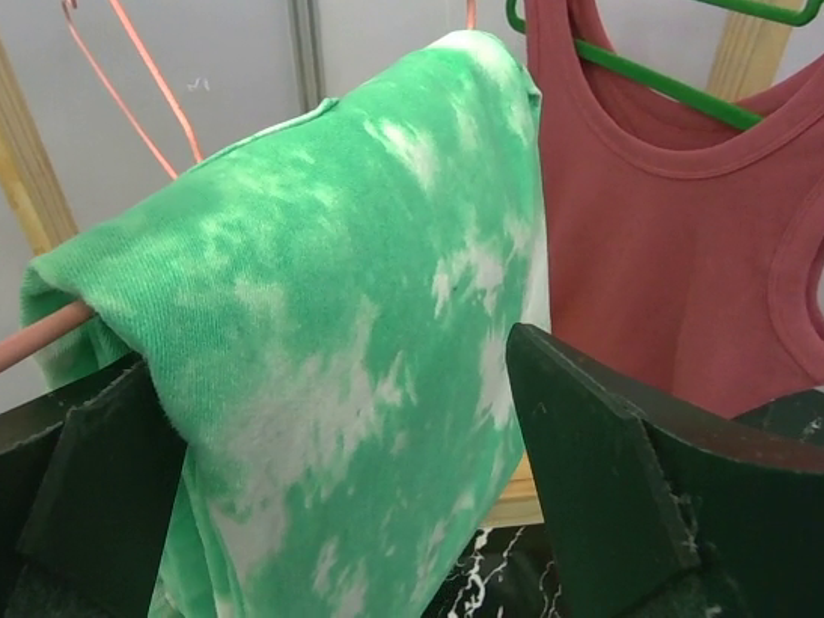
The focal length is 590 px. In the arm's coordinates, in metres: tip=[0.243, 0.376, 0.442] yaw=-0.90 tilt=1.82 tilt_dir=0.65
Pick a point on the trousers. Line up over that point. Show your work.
Trousers: pixel (354, 300)
Going straight down, the gripper lands at: (353, 341)
Offset right in the image ≈ 0.000 m
Offset up in the image ≈ 0.009 m
Image right, in the arm's axes = (cos(yaw), sin(yaw)) = (cos(-0.90), sin(-0.90)) = (0.622, -0.783)
Image up, in the arm's axes = (-sin(yaw), cos(yaw)) = (0.783, 0.622)
Move = offset right * image right + offset up * image up = 0.000 * (0.622, -0.783) + 0.009 * (0.783, 0.622) = (0.007, 0.006) m
New position = tip + move = (0.243, 0.376) + (0.007, 0.006) = (0.250, 0.382) m
Length of the move = sqrt(0.007^2 + 0.006^2) = 0.009 m
Already lined up (within 0.02 m)? 0.009 < 0.02, so yes
